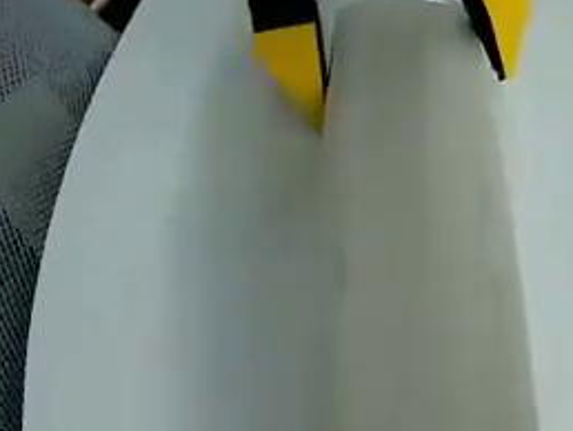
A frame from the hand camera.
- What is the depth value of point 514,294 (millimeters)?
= 104
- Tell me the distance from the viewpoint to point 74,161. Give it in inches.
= 8.6
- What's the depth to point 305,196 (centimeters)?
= 17.3
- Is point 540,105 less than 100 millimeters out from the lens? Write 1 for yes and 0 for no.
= 0
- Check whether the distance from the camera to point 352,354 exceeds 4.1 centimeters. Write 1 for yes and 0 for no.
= 1
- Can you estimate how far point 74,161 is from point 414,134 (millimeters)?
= 167
